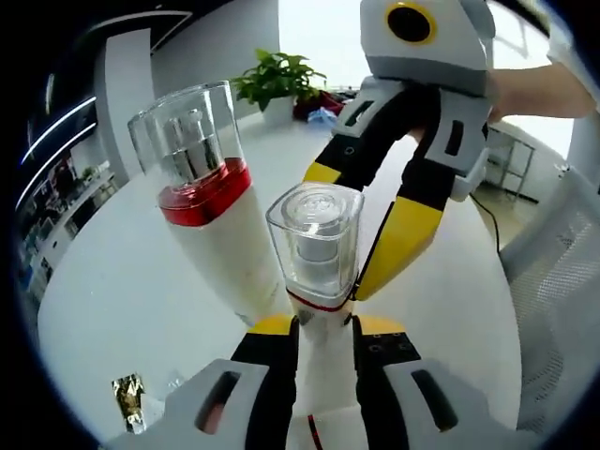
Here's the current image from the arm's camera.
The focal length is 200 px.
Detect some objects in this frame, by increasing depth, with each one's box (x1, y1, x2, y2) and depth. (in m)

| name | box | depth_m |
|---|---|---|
| green potted plant | [232, 49, 326, 125] | 0.564 |
| blue plastic bag | [308, 107, 337, 129] | 0.597 |
| dark red bag | [293, 90, 344, 121] | 0.757 |

